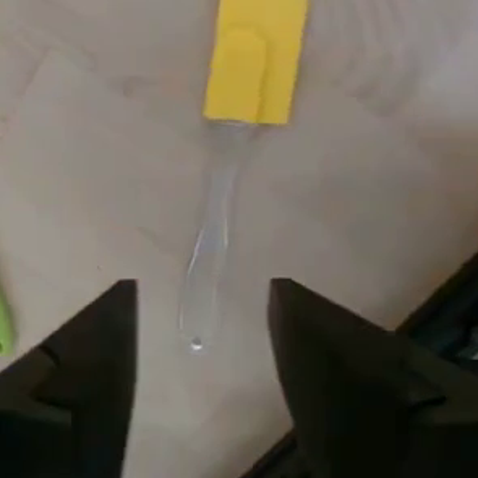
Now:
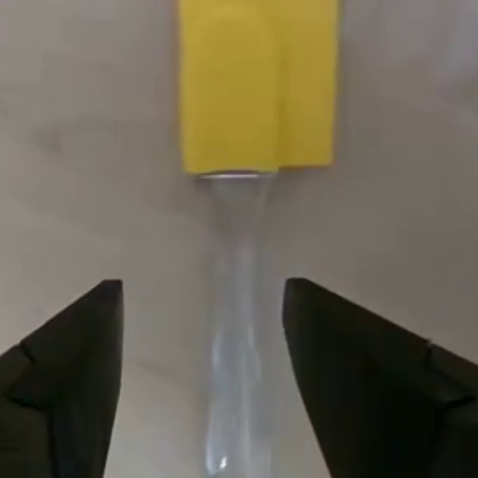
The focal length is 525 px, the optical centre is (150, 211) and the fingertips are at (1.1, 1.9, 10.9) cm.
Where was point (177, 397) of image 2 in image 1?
[173, 263]
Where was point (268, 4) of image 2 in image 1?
[265, 32]
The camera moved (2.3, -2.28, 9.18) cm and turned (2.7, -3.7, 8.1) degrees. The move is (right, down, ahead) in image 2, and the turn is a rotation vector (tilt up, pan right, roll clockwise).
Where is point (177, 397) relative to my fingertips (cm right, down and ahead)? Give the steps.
In image 1: (173, 263)
Lens distortion: small
Corrected for the turn = (173, 263) rotated by (-2.7, 3.7, -8.1) degrees = (216, 282)
Shift in y = 282 − 397 = -115 px
Pixels from centre = 282 − 211 = 71 px
Depth = (focal length × move down − pixels from centre × move ahead) ÷ shift = (525 × (-2.28) − 71 × 9.18) ÷ (-115) = (-1197 − 651.78) ÷ (-115) = -1848.78 ÷ (-115) = 16.1 cm
Right of the camera = (x − centre x) × depth ÷ focal length = (177 − 150) × 16.1 ÷ 525 = 0.8 cm
Down from the camera = (y − centre y) × depth ÷ focal length = (397 − 211) × 16.1 ÷ 525 = 5.7 cm
Offset = (right, down, depth) − fingertips = (0.8, 5.7, 16.1) − (1.1, 1.9, 10.9) = (-0.3, 3.8, 5.2) cm
Is that point where the fingertips would close? no
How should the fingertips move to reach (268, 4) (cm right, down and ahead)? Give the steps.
In image 1: (265, 32)
Lens distortion: small
Corrected for the turn = (265, 32) rotated by (-2.7, 3.7, -8.1) degrees = (274, 40)
Shift in y = 40 − 4 = 36 px
Pixels from centre = 40 − 211 = -171 px
Depth = (focal length × move down − pixels from centre × move ahead) ÷ shift = (525 × (-2.28) − (-171) × 9.18) ÷ 36 = (-1197 − (-1569.78)) ÷ 36 = 372.78 ÷ 36 = 10.4 cm
Right of the camera = (x − centre x) × depth ÷ focal length = (268 − 150) × 10.4 ÷ 525 = 2.3 cm
Down from the camera = (y − centre y) × depth ÷ focal length = (4 − 211) × 10.4 ÷ 525 = -4.1 cm
Offset = (right, down, depth) − fingertips = (2.3, -4.1, 10.4) − (1.1, 1.9, 10.9) = (1.2, -6.0, -0.5) cm
Is that point where the fingertips would close? no
